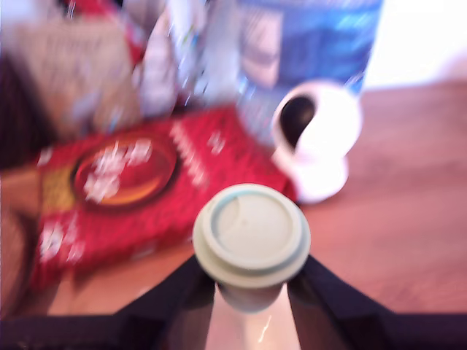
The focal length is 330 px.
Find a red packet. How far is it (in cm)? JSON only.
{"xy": [125, 195], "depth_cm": 30.4}
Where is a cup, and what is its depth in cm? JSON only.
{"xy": [252, 238], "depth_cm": 9.8}
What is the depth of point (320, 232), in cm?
32.6
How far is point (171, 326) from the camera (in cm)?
7.4
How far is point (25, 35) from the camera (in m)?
0.308
